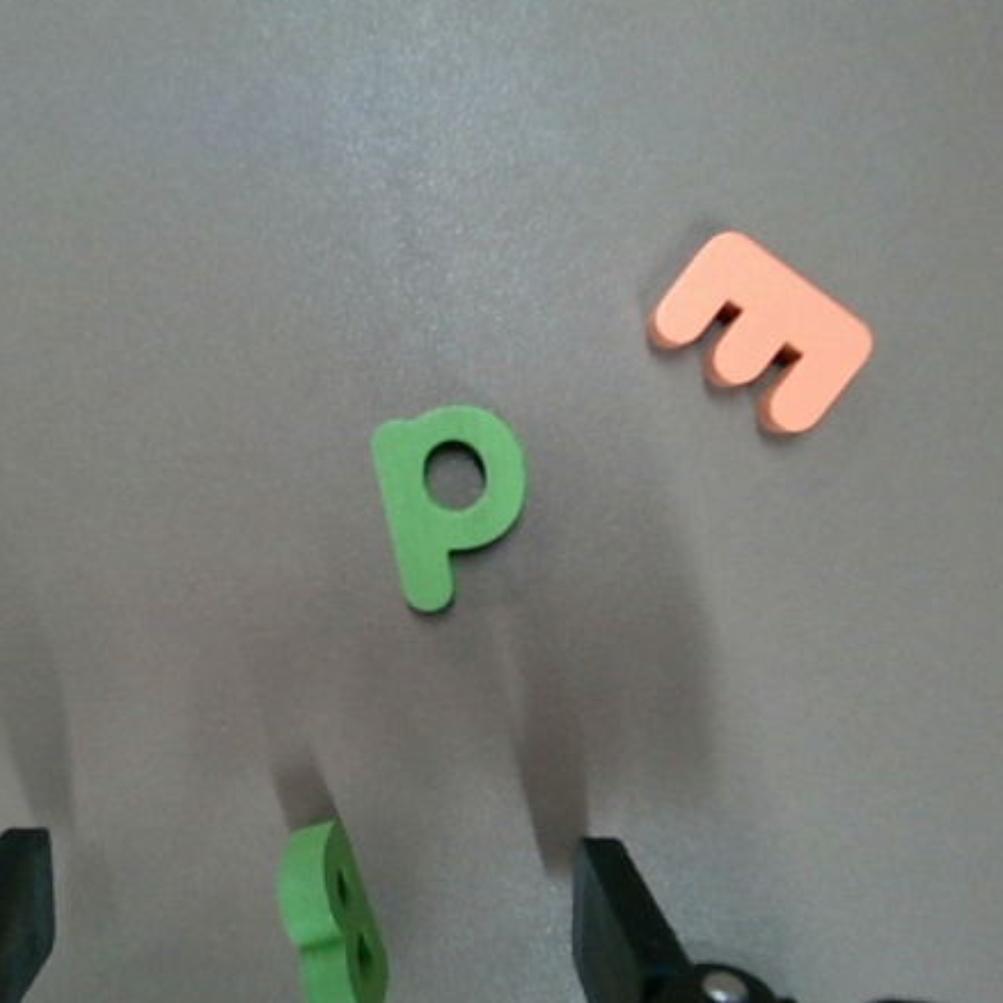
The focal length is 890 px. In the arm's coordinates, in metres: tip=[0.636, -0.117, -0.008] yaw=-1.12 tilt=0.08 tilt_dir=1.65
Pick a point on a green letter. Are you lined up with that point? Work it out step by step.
Green letter: at (427, 532)
Going straight down, the gripper lands at: (315, 879)
Gap right in the picture ≈ 0.022 m
Gap up in the picture ≈ 0.065 m
Picture right, in the arm's axes = (cos(yaw), sin(yaw)) = (cos(-1.12), sin(-1.12)) = (0.436, -0.900)
Picture up, in the arm's axes = (-sin(yaw), cos(yaw)) = (0.900, 0.436)
Move = gap right * picture right + gap up * picture up = 0.022 * (0.436, -0.900) + 0.065 * (0.900, 0.436) = (0.068, 0.009) m
Target = tip + move = (0.636, -0.117) + (0.068, 0.009) = (0.704, -0.108) m
Length of the move = sqrt(0.068^2 + 0.009^2) = 0.069 m
Lined up (within 0.02 m)? 0.069 >= 0.02, so no
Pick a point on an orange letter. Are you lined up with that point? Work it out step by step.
Orange letter: at (779, 317)
Going straight down, the gripper lands at: (315, 879)
Gap right in the picture ≈ 0.080 m
Gap up in the picture ≈ 0.098 m
Picture right, in the arm's axes = (cos(yaw), sin(yaw)) = (cos(-1.12), sin(-1.12)) = (0.436, -0.900)
Picture up, in the arm's axes = (-sin(yaw), cos(yaw)) = (0.900, 0.436)
Move = gap right * picture right + gap up * picture up = 0.080 * (0.436, -0.900) + 0.098 * (0.900, 0.436) = (0.123, -0.029) m
Target = tip + move = (0.636, -0.117) + (0.123, -0.029) = (0.759, -0.146) m
Length of the move = sqrt(0.123^2 + (-0.029)^2) = 0.126 m
Lined up (within 0.02 m)? 0.126 >= 0.02, so no
